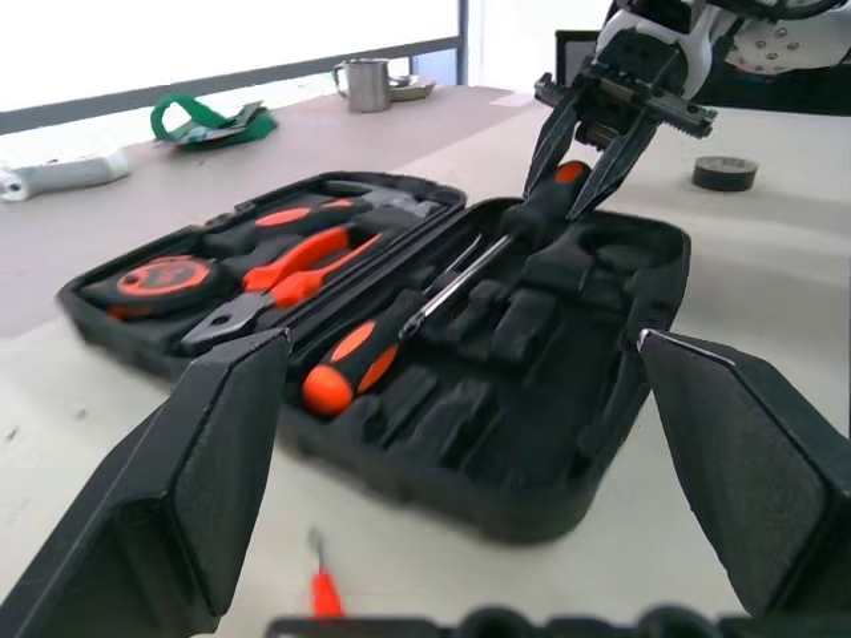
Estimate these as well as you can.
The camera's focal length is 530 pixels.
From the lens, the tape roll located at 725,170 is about 44.4 centimetres away.
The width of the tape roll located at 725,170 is 4.9 centimetres.
